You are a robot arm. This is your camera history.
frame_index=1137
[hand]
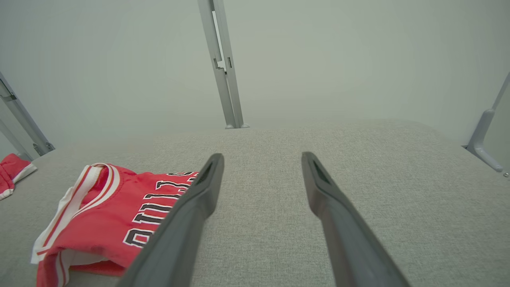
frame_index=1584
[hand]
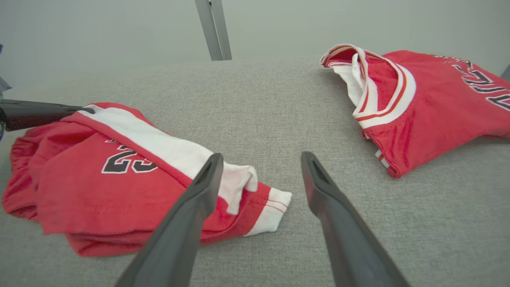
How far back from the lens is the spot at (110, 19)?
61.1 centimeters
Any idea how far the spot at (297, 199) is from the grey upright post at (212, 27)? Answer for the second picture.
62.9 centimeters
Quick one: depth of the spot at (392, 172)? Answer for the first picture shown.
30.1 centimeters
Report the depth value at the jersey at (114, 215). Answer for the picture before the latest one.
23.0 centimeters
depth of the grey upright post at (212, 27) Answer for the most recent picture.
60.9 centimeters
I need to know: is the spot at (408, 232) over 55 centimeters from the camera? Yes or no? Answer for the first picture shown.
no
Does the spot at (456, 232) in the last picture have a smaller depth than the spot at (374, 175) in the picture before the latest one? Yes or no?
yes
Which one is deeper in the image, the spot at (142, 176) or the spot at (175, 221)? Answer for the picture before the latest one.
the spot at (142, 176)
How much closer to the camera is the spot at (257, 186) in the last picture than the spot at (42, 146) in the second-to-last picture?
85.0 centimeters
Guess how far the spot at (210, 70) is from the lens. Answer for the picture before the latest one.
72.4 centimeters
